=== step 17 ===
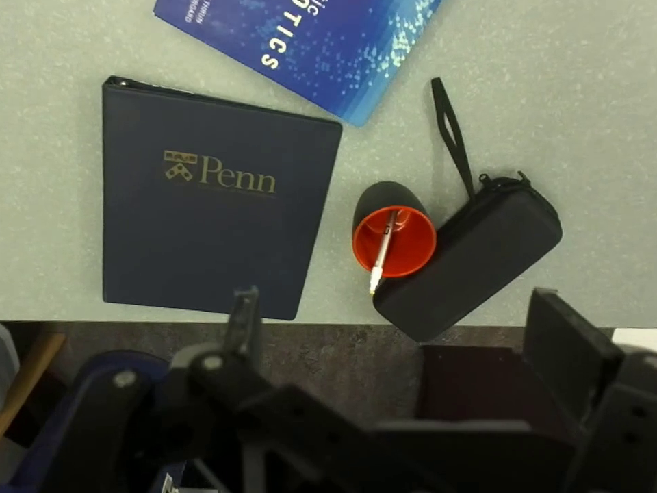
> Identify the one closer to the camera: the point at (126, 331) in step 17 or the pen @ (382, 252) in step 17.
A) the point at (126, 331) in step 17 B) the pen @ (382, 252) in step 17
B)
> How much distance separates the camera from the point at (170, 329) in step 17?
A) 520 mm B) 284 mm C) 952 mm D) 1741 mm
D)
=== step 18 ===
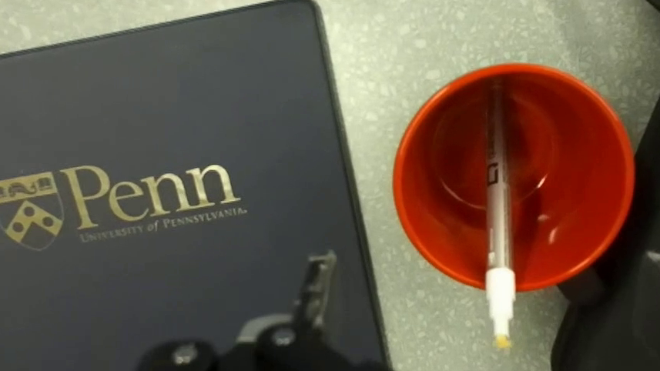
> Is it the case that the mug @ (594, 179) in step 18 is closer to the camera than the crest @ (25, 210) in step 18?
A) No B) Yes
B)
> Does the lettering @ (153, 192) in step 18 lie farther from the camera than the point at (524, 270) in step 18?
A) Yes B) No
A)
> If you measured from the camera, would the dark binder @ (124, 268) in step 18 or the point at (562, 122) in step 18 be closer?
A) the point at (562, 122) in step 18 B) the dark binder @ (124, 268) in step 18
A)
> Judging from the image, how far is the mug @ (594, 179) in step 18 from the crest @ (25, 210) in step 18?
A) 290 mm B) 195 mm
A)
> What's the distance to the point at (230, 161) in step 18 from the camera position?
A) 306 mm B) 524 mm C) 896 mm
A)
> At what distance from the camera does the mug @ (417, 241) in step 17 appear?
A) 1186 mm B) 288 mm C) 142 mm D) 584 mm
D)
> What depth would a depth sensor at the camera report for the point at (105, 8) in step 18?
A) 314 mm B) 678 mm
A)
